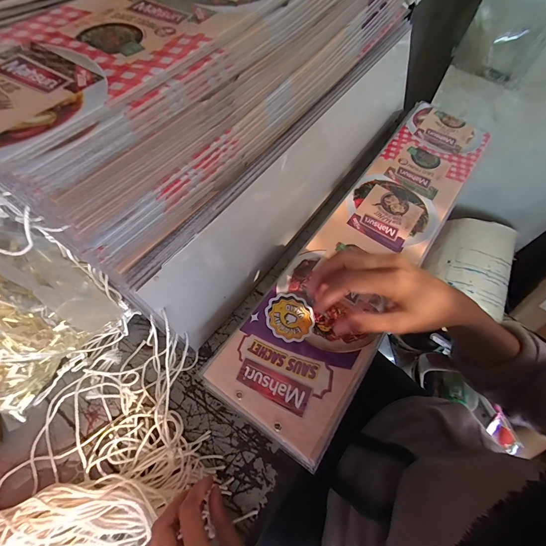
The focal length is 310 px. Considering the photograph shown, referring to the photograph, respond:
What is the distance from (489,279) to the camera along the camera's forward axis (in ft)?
2.727

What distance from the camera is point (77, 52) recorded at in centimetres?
20.0

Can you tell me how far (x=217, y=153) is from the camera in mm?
290

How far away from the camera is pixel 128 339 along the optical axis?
36.8cm

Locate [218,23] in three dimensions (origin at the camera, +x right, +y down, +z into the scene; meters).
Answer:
(-0.040, -0.180, 0.220)

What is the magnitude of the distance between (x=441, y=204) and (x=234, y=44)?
1.096ft

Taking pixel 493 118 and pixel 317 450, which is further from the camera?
pixel 493 118

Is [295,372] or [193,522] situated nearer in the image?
[193,522]

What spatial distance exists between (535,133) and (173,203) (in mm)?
749

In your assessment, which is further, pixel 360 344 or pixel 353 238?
pixel 353 238

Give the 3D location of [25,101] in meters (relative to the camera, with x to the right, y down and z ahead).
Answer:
(-0.139, -0.096, 0.171)

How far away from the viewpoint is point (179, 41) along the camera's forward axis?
0.209 m

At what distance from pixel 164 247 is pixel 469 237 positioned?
87.0cm

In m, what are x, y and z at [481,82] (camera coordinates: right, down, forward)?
(0.466, -0.426, 0.683)

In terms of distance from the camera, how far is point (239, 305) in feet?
1.277

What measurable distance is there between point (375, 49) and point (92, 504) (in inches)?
25.06

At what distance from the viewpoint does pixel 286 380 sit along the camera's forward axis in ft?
1.011

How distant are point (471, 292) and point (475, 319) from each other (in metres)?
0.672

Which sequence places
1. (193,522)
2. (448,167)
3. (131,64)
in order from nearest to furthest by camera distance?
(131,64) < (193,522) < (448,167)

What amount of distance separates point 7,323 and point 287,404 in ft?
0.849

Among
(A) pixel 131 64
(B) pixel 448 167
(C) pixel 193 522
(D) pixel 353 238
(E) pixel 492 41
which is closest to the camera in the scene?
(A) pixel 131 64

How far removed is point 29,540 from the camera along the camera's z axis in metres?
0.264

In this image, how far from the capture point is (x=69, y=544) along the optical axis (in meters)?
0.268
